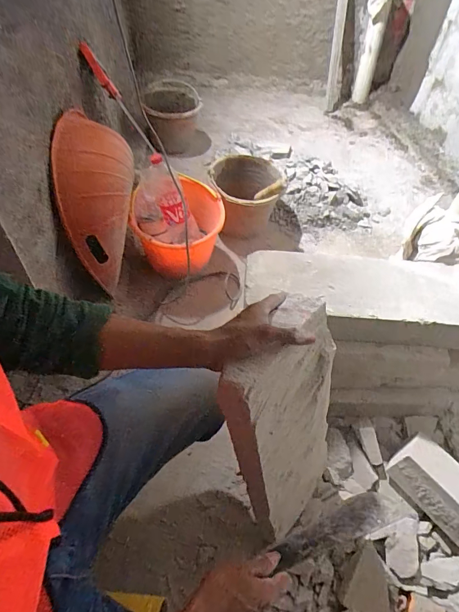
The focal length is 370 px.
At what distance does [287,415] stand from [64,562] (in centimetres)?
33.3

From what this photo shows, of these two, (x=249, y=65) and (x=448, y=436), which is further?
(x=249, y=65)

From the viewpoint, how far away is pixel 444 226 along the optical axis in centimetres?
102.9

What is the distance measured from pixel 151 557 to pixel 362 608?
408mm

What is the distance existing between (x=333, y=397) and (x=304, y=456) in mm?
269

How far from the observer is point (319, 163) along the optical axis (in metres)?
1.545

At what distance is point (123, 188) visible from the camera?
0.883 meters

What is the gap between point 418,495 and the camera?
2.540 ft

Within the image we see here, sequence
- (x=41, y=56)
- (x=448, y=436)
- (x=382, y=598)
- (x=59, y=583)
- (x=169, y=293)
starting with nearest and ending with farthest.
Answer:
(x=59, y=583), (x=382, y=598), (x=41, y=56), (x=448, y=436), (x=169, y=293)

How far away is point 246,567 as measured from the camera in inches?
18.92

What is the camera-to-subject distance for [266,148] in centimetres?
162.0

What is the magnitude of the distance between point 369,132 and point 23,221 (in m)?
1.804

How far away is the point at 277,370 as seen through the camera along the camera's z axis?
1.577 ft

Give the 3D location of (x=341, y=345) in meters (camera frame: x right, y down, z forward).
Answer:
(0.234, 0.083, 0.783)

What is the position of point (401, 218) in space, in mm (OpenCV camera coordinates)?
(672, -341, 1458)

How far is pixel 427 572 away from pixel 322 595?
0.693 feet

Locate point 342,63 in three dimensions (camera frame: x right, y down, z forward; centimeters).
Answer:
(62.4, -133.4, 205.8)

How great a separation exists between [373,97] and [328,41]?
441 mm

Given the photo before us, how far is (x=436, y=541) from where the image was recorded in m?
0.759

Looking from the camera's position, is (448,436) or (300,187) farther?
(300,187)

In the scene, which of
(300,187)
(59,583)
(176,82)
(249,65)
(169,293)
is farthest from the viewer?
(249,65)

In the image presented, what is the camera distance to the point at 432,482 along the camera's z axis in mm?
753

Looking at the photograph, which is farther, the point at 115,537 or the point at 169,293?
the point at 169,293
